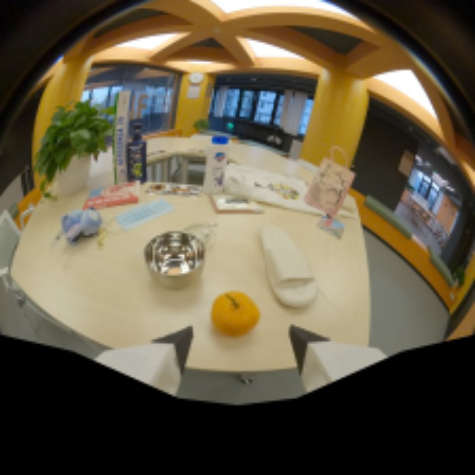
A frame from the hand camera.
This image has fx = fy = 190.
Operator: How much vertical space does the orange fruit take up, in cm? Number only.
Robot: 7.2
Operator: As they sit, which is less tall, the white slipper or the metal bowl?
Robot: white slipper
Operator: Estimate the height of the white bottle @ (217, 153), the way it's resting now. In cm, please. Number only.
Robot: 18.9
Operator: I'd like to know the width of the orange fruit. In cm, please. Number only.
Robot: 5.9
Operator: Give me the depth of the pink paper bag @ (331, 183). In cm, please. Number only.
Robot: 65.1
